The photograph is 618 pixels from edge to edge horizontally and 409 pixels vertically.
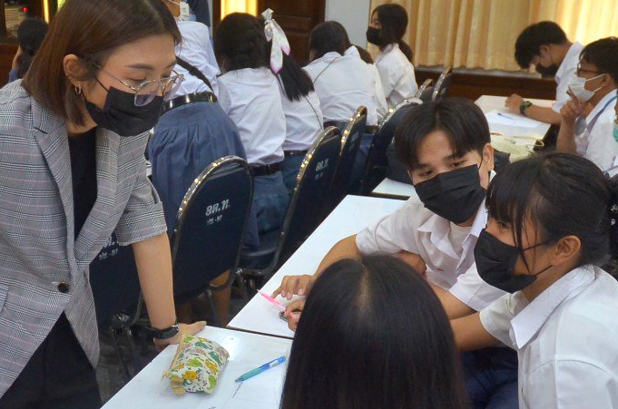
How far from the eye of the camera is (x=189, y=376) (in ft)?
5.09

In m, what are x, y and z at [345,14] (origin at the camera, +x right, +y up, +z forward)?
(0.26, 1.45, 6.57)

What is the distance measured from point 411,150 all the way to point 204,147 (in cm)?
142

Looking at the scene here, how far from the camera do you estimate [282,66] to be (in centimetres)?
393

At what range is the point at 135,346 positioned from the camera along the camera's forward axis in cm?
304

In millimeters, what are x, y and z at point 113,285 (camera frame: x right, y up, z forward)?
(-618, -255, 2587)

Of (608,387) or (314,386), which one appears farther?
(608,387)

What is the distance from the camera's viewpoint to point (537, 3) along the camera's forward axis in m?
6.17

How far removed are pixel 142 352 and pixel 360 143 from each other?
59.2 inches

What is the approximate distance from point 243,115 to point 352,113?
0.97 m

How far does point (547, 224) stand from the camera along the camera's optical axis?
1425 millimetres

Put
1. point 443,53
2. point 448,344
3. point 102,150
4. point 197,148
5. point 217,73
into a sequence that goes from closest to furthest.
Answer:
point 448,344
point 102,150
point 197,148
point 217,73
point 443,53

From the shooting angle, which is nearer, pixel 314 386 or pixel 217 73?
pixel 314 386

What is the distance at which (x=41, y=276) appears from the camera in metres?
1.42

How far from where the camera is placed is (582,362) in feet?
4.02

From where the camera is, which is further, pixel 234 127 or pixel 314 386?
pixel 234 127

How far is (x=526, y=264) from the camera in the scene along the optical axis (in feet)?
4.77

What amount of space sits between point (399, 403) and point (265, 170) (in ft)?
9.88

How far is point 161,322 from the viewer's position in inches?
66.2

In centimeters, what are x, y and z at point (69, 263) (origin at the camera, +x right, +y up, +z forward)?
(-42, -10, 143)

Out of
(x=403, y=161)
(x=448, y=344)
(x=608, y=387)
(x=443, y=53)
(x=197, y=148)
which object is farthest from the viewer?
(x=443, y=53)

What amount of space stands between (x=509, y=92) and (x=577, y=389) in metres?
5.40

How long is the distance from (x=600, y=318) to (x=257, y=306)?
3.06 feet
